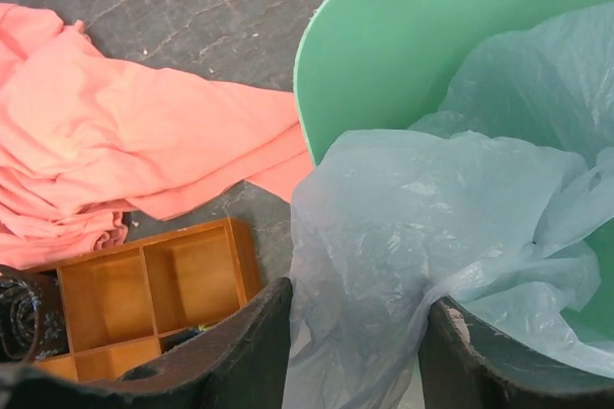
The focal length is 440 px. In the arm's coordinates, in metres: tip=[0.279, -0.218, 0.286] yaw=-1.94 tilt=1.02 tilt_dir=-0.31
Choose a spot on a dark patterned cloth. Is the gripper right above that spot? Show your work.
Dark patterned cloth: at (14, 300)
Where the gripper would land: (351, 287)
Offset right in the image: about -0.339 m
Offset up in the image: about -0.006 m
Image right, in the arm's axes = (cos(yaw), sin(yaw)) = (cos(-1.94), sin(-1.94)) = (-0.361, -0.933)
Image up, in the arm's axes = (-sin(yaw), cos(yaw)) = (0.933, -0.361)
Move = offset right * image right + offset up * image up = -0.339 * (-0.361, -0.933) + (-0.006) * (0.933, -0.361) = (0.117, 0.318) m
Target = tip + move = (0.279, -0.218) + (0.117, 0.318) = (0.396, 0.100) m
Length of the move = sqrt(0.117^2 + 0.318^2) = 0.339 m
Lined up (within 0.02 m)? 0.339 >= 0.02, so no
